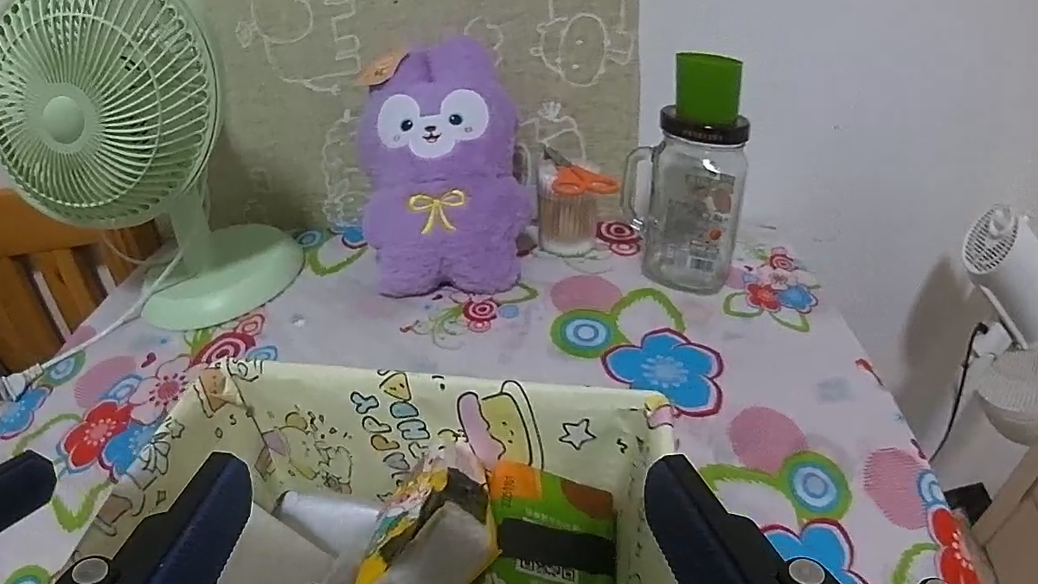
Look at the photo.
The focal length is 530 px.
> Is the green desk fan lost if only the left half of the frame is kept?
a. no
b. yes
a
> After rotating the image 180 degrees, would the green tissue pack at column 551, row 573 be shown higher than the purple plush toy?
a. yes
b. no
a
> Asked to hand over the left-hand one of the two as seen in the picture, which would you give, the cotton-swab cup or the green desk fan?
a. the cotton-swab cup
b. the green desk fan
b
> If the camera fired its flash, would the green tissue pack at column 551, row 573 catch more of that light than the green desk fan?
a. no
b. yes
b
